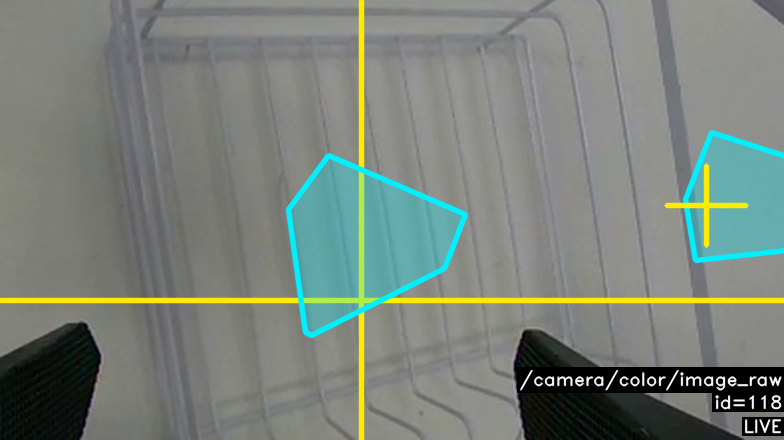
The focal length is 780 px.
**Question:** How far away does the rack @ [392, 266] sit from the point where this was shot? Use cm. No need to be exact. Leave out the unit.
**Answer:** 46

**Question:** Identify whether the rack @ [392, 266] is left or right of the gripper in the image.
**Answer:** right

